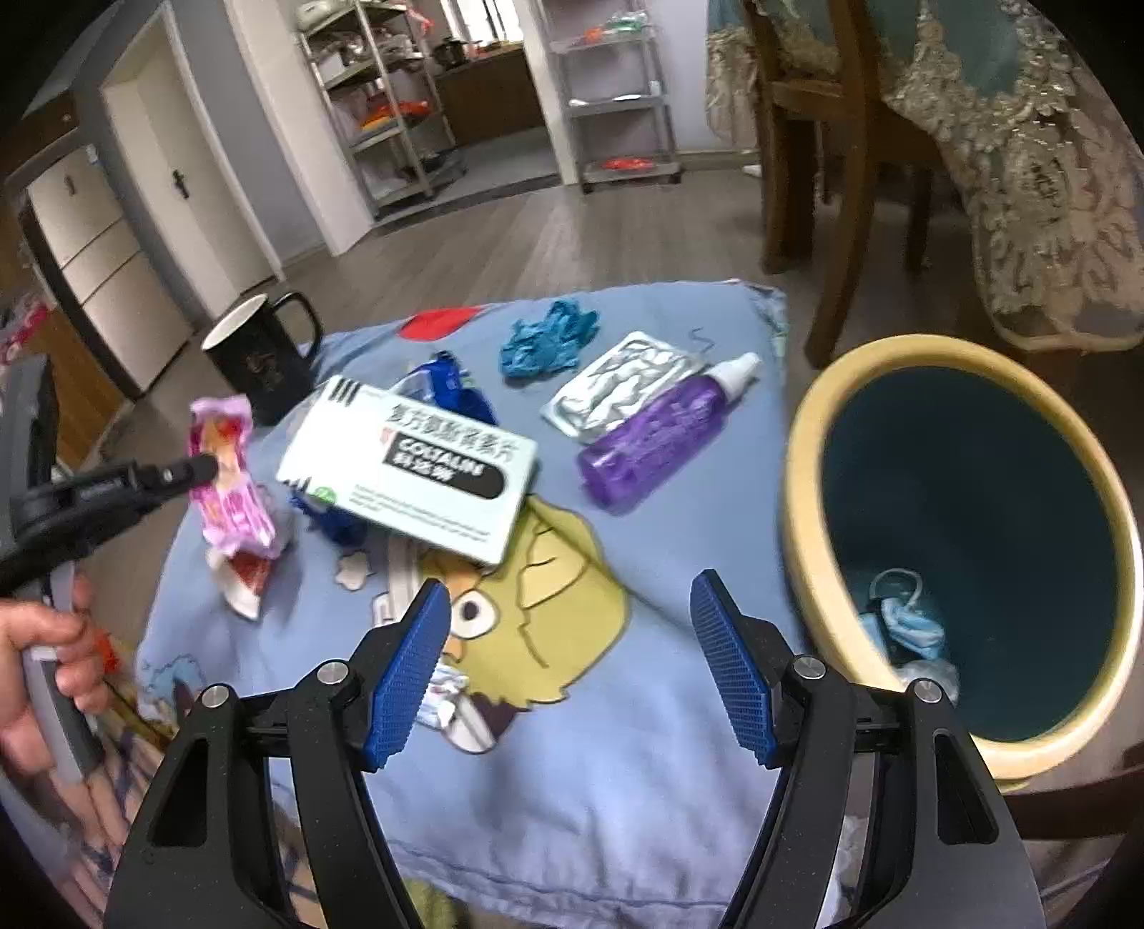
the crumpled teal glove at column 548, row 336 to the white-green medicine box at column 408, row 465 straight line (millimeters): 138
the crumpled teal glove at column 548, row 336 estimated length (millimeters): 84
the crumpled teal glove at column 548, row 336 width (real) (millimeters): 40
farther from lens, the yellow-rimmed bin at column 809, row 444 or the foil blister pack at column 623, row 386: foil blister pack
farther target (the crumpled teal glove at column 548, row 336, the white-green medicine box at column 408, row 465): crumpled teal glove
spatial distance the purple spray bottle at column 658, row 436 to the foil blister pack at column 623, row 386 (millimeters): 58
